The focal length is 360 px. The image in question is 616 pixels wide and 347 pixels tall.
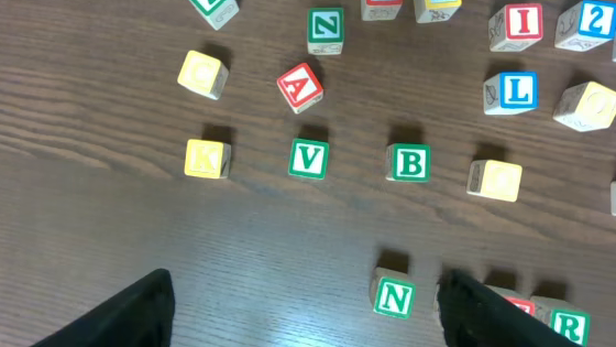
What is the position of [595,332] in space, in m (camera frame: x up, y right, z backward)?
(-0.140, 0.254, -0.319)

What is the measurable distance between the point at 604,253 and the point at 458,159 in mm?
153

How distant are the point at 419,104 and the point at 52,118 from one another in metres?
0.341

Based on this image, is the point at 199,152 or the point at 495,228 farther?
the point at 495,228

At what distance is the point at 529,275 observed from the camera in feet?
1.049

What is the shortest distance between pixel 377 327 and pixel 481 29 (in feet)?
0.932

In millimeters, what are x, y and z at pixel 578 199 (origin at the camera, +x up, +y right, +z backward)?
(-23, 240, -318)

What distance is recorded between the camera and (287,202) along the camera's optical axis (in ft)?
1.062

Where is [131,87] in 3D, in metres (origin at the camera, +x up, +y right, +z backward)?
(0.080, -0.164, -0.326)

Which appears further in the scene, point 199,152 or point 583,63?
point 583,63

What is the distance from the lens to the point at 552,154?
0.319m

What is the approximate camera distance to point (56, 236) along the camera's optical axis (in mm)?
328

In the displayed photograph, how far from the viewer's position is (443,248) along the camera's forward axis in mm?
321

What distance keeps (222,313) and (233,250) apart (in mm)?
58

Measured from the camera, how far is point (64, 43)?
32.8cm

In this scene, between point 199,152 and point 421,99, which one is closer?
point 199,152

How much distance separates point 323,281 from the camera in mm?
323

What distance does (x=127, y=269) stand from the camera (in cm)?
32.7

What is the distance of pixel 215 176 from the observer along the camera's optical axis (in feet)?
0.970

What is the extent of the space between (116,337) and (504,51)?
1.167 feet

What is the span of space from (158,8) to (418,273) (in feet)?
1.116
